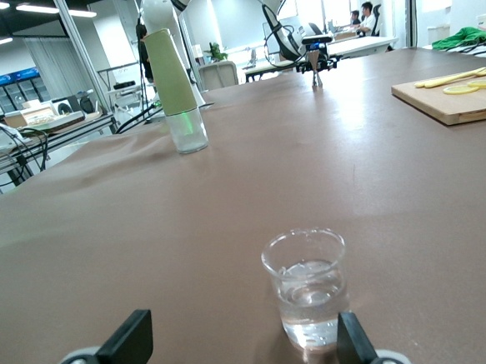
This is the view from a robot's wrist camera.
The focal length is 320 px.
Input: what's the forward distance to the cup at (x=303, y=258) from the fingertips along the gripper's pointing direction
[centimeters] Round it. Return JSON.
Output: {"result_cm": 10}
